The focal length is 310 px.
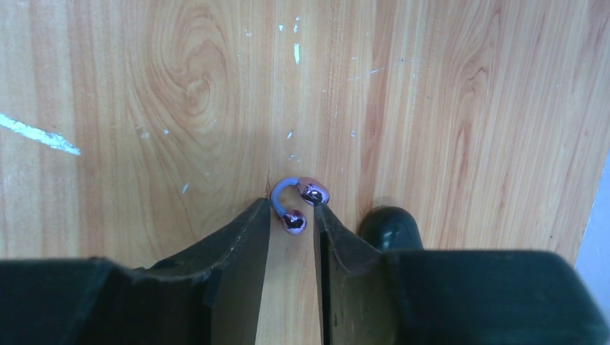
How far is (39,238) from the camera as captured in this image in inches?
4.24

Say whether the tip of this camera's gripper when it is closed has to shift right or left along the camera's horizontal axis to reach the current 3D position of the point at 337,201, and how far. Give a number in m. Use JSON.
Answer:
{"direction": "right", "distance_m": 0.026}

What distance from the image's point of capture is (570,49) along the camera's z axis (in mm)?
288

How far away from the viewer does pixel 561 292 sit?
0.03 metres

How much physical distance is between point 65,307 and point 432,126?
0.21m

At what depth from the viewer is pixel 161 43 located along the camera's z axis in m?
0.11

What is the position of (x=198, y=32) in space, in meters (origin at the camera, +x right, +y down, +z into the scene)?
(-0.040, -0.054, 0.120)

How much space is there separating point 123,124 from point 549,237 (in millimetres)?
459

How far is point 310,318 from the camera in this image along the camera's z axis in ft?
0.61

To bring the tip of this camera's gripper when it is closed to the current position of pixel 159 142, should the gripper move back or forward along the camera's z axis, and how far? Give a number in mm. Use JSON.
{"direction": "back", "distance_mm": 28}

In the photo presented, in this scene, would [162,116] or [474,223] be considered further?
[474,223]

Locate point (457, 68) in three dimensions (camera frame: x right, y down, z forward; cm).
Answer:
(10.5, -6.9, 20.7)

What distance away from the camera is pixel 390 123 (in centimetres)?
18.6

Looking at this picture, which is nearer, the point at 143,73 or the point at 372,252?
the point at 372,252

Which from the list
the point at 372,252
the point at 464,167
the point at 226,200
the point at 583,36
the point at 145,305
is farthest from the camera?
the point at 583,36

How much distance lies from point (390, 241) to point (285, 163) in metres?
0.08

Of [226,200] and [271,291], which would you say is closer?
[226,200]

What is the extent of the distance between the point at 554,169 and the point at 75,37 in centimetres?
42.1

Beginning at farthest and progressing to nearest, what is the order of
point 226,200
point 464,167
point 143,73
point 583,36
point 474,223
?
point 583,36 → point 474,223 → point 464,167 → point 226,200 → point 143,73

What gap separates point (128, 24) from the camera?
10.8 centimetres

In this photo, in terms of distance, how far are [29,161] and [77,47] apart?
41 millimetres

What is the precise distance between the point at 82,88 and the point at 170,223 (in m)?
0.06

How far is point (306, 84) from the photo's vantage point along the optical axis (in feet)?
0.49

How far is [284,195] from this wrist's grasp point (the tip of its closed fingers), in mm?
10

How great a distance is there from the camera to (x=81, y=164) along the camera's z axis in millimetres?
109

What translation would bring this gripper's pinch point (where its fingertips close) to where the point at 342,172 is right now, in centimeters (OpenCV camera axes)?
(2.9, -1.7, 2.5)

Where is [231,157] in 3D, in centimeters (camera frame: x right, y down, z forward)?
(-3.2, -0.6, 13.8)
